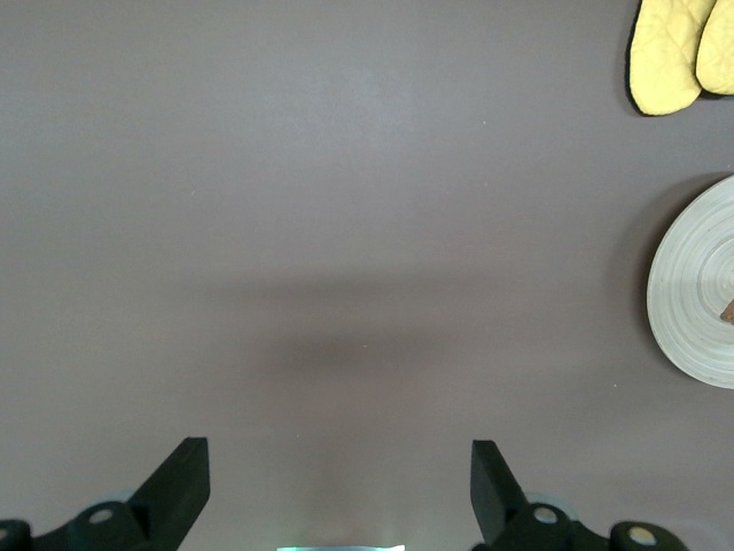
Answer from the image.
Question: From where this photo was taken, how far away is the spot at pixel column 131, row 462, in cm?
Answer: Around 62.9 cm.

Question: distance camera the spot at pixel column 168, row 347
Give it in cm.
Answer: Around 59.4 cm.

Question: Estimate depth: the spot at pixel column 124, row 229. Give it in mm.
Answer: Around 559 mm.

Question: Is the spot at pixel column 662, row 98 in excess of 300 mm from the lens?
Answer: Yes.

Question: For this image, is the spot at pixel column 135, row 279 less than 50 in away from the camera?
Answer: Yes.

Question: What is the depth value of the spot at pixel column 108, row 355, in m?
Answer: Around 0.594 m.

